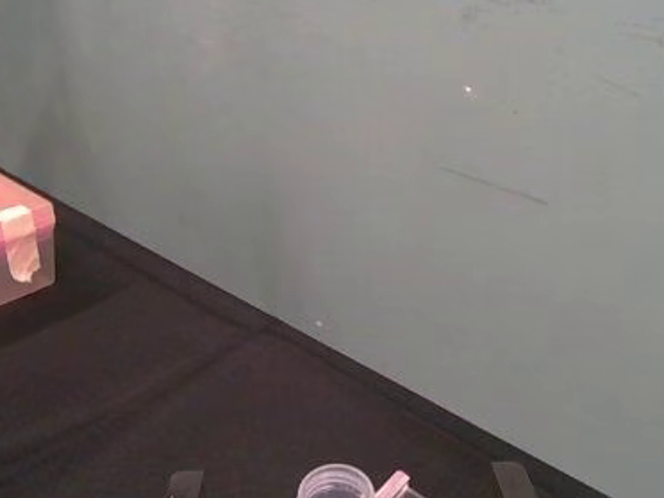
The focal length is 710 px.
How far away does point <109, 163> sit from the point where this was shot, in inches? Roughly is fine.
about 40 in
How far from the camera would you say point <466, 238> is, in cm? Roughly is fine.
about 74 cm
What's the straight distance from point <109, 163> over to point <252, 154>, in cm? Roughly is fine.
about 29 cm
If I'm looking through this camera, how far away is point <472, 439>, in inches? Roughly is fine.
about 14 in
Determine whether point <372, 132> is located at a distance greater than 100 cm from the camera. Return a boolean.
false
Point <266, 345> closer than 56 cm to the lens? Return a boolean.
true
